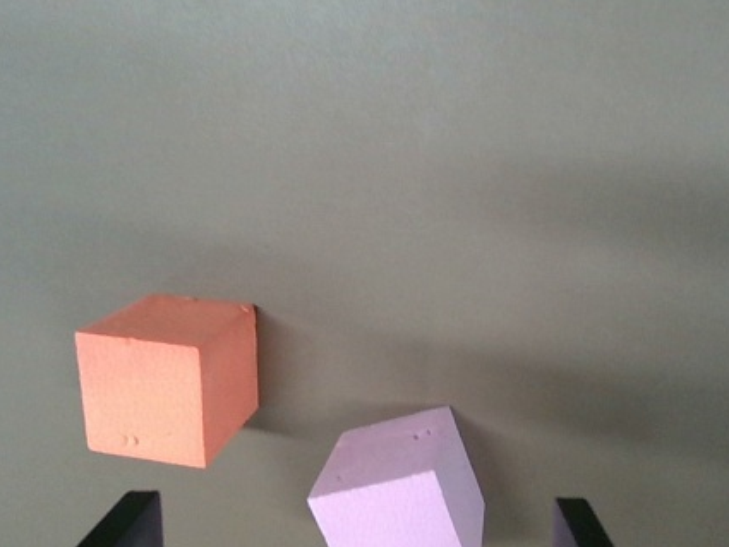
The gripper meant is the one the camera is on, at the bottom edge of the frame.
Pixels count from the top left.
Q1. Tell me the gap between the fingertips and the purple block seen at column 397, row 496.
A1. About 12 centimetres

Q2. Tell me the gap between the fingertips and the orange block seen at column 167, row 367.
A2. About 15 centimetres

